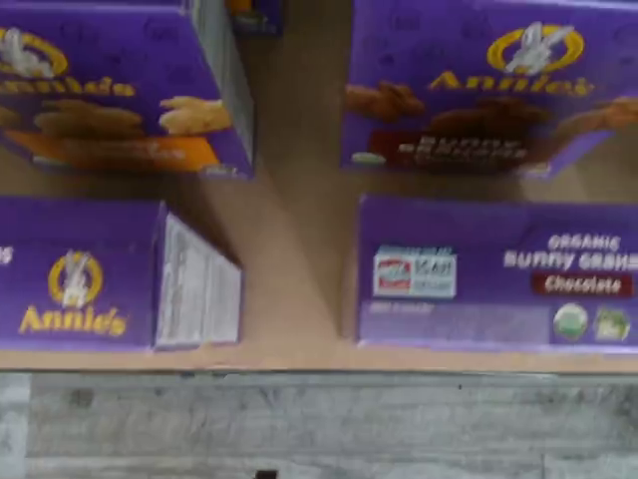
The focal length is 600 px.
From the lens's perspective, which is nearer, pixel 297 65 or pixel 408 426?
pixel 297 65

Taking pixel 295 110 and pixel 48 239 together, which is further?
pixel 295 110

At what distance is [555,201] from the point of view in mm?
389

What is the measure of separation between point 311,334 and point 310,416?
0.292 feet

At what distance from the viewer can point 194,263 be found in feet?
0.769

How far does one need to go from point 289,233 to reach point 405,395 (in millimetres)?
153

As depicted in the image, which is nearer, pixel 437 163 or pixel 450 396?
pixel 437 163

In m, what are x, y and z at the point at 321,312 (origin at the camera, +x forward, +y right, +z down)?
(0.383, -0.004, 0.040)

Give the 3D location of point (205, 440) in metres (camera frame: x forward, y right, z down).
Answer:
(0.436, -0.088, 0.137)

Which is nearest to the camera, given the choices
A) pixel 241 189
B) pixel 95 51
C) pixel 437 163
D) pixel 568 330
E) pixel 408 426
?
pixel 568 330

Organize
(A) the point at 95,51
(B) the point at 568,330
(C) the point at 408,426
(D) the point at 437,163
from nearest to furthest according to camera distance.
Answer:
1. (B) the point at 568,330
2. (A) the point at 95,51
3. (D) the point at 437,163
4. (C) the point at 408,426

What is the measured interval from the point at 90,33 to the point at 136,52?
18 mm

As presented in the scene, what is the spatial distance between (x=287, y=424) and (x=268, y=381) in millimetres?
34

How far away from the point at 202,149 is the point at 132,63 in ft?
0.318

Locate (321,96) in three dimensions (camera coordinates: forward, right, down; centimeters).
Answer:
(39.9, -0.4, -10.2)

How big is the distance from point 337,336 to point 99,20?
0.236 metres

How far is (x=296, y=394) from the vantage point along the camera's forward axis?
0.441 m

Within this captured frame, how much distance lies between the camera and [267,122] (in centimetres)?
39.6

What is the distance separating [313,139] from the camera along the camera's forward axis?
15.58 inches

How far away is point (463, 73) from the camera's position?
0.246m

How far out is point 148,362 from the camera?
1.240 feet

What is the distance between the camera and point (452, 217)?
186mm

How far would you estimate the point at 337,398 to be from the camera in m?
0.441
